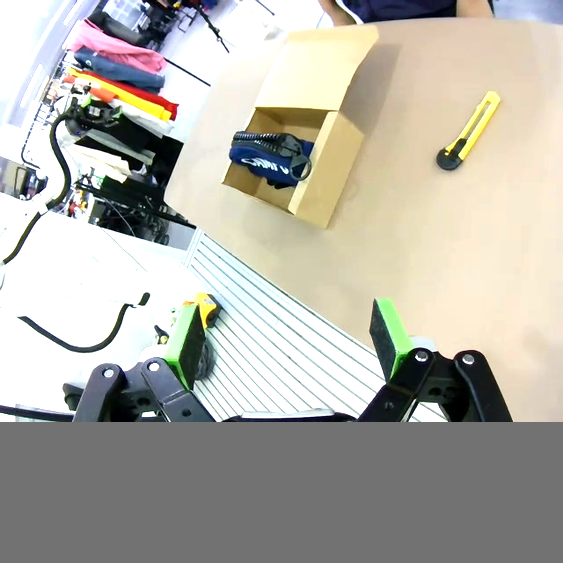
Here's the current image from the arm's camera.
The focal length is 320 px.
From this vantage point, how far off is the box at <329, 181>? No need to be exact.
52 cm
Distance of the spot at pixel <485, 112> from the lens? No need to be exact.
39 cm
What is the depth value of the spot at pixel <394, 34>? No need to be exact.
55 cm
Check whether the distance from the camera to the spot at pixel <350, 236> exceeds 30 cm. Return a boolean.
true
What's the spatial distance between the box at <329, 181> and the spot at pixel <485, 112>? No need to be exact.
27 cm
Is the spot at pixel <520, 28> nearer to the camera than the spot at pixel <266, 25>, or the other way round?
the spot at pixel <520, 28>
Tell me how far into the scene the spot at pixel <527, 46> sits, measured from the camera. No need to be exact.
34 cm
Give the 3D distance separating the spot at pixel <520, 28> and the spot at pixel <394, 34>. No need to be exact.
26 cm
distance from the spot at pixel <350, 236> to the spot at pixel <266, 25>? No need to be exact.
263 cm
